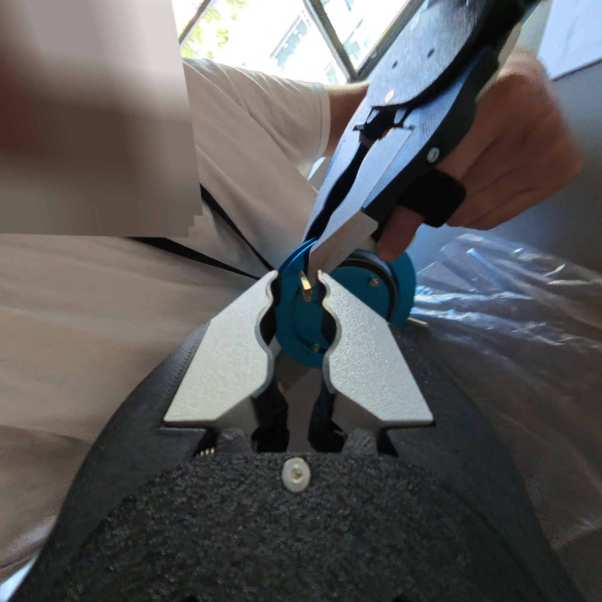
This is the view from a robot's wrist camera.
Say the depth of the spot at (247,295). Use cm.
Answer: 11.3 centimetres
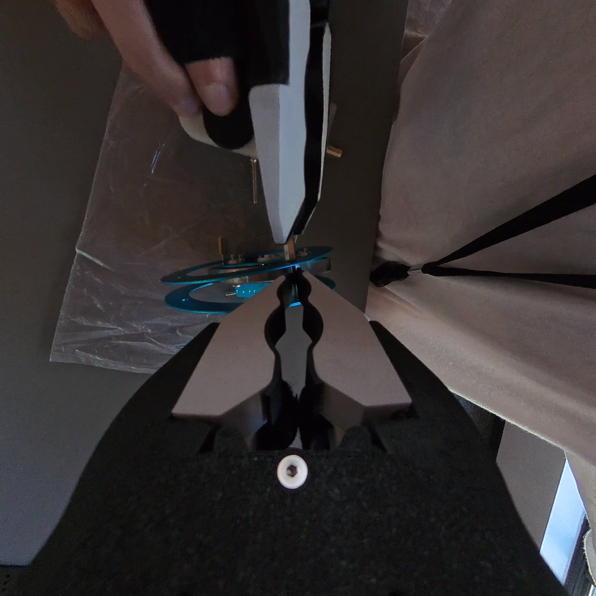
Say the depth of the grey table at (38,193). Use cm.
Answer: 19.8 centimetres
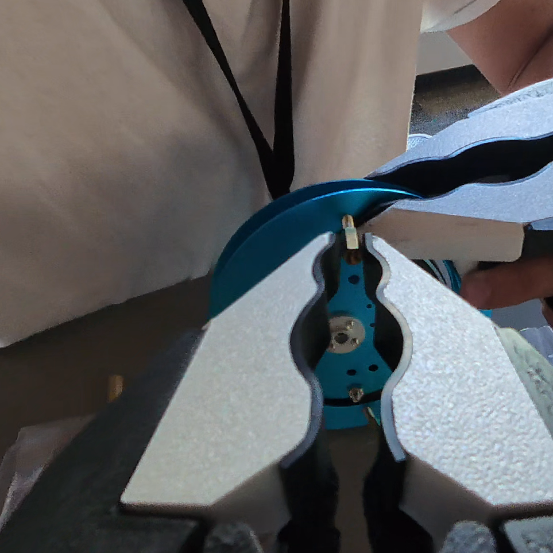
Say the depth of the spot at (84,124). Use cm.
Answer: 22.5 centimetres
